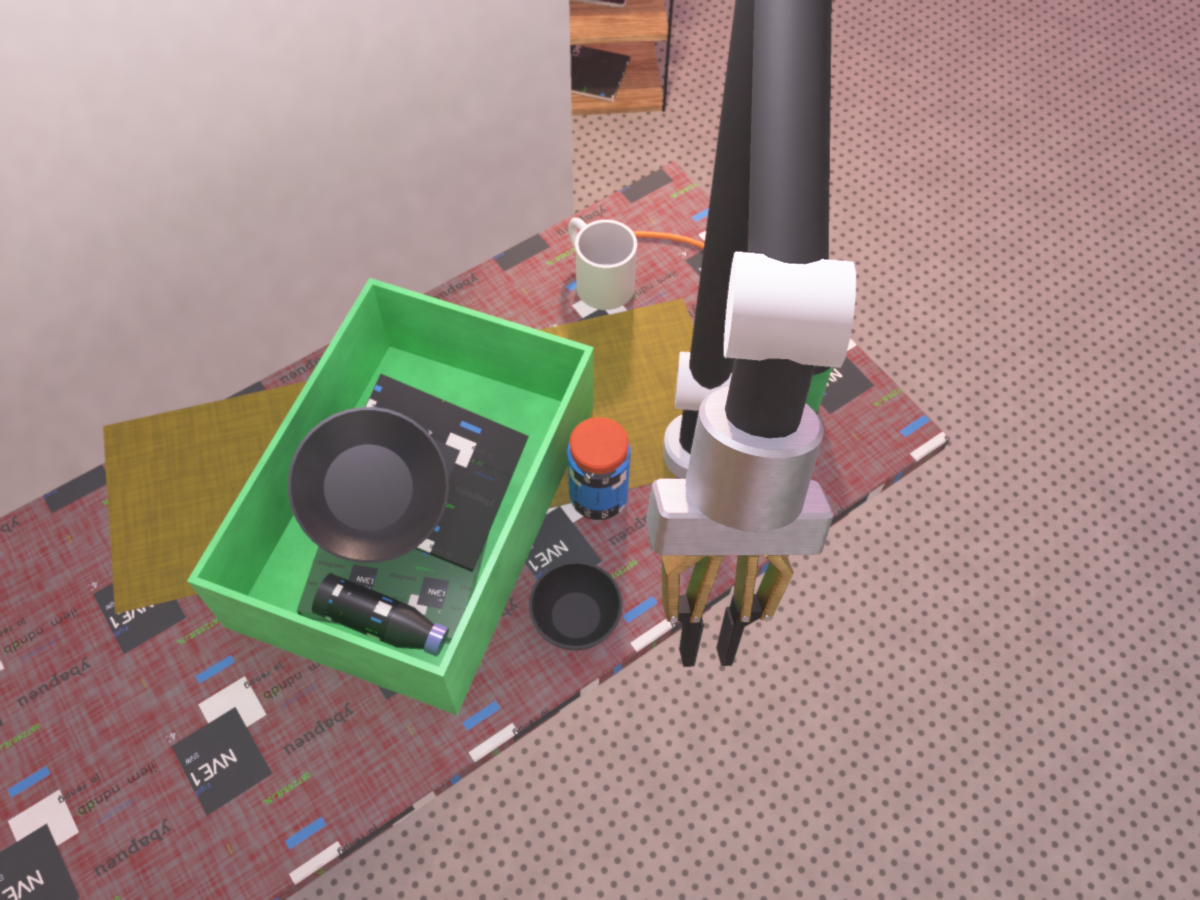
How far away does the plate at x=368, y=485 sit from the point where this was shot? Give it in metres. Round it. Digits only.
1.11

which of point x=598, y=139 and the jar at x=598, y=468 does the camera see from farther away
point x=598, y=139

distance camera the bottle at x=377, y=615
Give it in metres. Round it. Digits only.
1.07

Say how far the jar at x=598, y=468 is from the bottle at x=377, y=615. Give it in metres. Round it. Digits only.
0.26

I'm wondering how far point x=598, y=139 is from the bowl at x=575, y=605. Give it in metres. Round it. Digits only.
1.75

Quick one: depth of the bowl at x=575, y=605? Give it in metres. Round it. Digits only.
1.15

